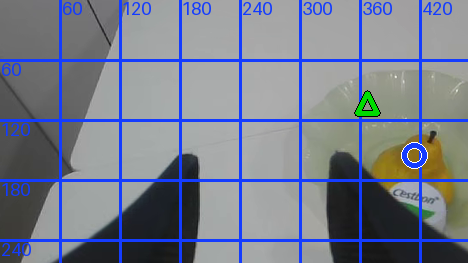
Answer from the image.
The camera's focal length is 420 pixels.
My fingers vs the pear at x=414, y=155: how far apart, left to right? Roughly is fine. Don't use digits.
Right fourteen centimetres
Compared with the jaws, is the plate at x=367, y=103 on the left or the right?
Right
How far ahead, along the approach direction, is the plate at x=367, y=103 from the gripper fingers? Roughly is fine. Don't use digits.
Thirty-seven centimetres
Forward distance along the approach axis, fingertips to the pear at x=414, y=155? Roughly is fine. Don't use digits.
Twenty-three centimetres
